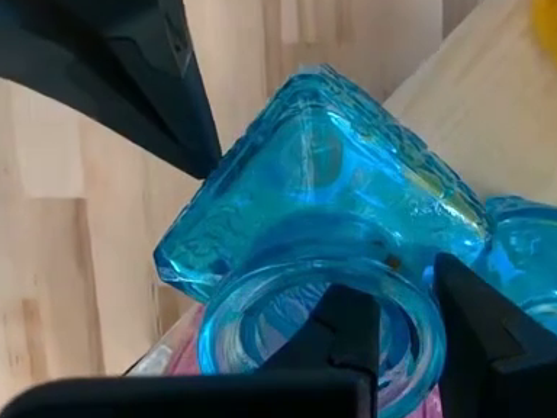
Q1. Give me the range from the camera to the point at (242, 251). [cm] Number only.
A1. 12

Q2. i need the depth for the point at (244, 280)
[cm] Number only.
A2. 10

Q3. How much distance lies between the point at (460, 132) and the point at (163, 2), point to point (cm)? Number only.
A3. 14

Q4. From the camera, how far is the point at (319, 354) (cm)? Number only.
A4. 6

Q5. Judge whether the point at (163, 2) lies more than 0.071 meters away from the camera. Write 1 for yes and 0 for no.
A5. 1

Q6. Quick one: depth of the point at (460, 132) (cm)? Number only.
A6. 20

